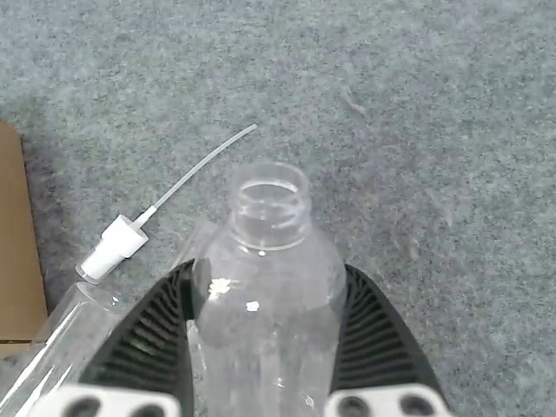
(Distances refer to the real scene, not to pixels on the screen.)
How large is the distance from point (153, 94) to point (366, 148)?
0.154 m

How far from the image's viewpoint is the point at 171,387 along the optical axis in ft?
0.284

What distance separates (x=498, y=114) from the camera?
251 mm

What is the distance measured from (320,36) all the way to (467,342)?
21.8cm

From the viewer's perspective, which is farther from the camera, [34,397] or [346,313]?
[34,397]

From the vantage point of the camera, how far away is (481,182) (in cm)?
24.1

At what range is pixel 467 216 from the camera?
0.236m

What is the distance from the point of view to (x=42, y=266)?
251 millimetres

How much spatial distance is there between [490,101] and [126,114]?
24.5 centimetres

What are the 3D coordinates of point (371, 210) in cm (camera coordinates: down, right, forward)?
(0.2, 6.0, 24.4)

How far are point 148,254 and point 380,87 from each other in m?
0.188

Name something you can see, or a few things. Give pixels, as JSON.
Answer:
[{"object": "open bottle", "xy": [269, 204]}]

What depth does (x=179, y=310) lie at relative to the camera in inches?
4.32

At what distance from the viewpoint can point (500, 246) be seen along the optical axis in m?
0.229

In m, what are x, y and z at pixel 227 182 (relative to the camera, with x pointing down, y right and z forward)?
(-0.017, -0.031, 0.259)

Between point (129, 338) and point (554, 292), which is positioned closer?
point (129, 338)

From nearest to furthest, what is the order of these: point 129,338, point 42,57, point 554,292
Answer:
point 129,338 < point 554,292 < point 42,57

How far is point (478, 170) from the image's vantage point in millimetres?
243
